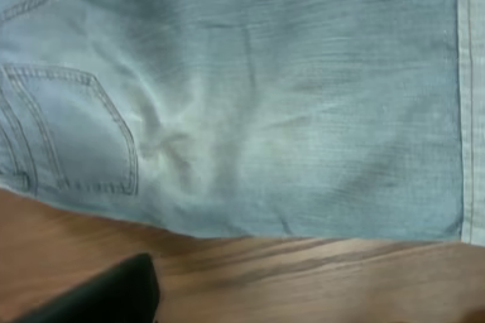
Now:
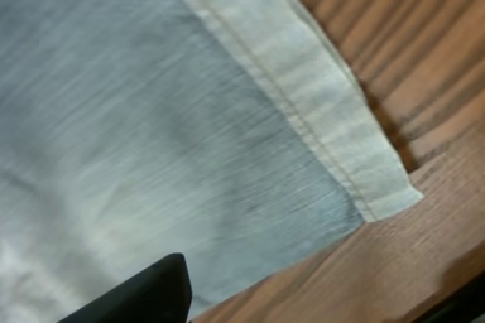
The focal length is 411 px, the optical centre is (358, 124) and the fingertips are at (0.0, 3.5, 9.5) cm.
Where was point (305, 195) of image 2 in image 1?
[435, 197]
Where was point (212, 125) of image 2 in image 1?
[407, 116]
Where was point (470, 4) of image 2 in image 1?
out of view
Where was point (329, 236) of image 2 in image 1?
[421, 235]
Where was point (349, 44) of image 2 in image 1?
out of view
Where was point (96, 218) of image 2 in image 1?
[266, 127]
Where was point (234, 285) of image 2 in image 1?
[320, 230]
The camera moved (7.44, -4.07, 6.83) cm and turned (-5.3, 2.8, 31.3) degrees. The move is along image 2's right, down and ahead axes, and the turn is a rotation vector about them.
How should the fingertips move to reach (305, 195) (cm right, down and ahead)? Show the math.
Match in image 1: (435, 197)
Lens distortion: small
Without the rotation = (435, 197) rotated by (5.3, -2.8, -31.3) degrees = (431, 115)
Disparity in x = 431 - 305 = 126 px
Pixels from centre = 431 - 358 = 73 px
Depth = (focal length · move right - pixels from centre · move ahead) / disparity = (411 · 7.44 - 73 · 6.83) / 126 = (3057.84 - 498.59) / 126 = 2559.25 / 126 = 20.3 cm
Right of the camera = (x - centre x) · depth / focal length = (305 - 358) · 20.3 / 411 = -2.6 cm
Down from the camera = (y - centre y) · depth / focal length = (195 - 124) · 20.3 / 411 = 3.5 cm
Offset = (right, down, depth) - fingertips = (-2.6, 3.5, 20.3) - (0.0, 3.5, 9.5) = (-2.6, 0.0, 10.8) cm
If I closed now, would that point be between the fingertips? no
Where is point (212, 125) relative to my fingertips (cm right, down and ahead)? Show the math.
Match in image 1: (407, 116)
Lens distortion: small
Without the rotation = (407, 116) rotated by (5.3, -2.8, -31.3) degrees = (367, 61)
Disparity in x = 367 - 212 = 155 px
Pixels from centre = 367 - 358 = 9 px
Depth = (focal length · move right - pixels from centre · move ahead) / disparity = (411 · 7.44 - 9 · 6.83) / 155 = (3057.84 - 61.47) / 155 = 2996.37 / 155 = 19.3 cm
Right of the camera = (x - centre x) · depth / focal length = (212 - 358) · 19.3 / 411 = -6.9 cm
Down from the camera = (y - centre y) · depth / focal length = (125 - 124) · 19.3 / 411 = 0.0 cm
Offset = (right, down, depth) - fingertips = (-6.9, 0.0, 19.3) - (0.0, 3.5, 9.5) = (-6.9, -3.5, 9.8) cm
If I closed now, would that point be between the fingertips? no
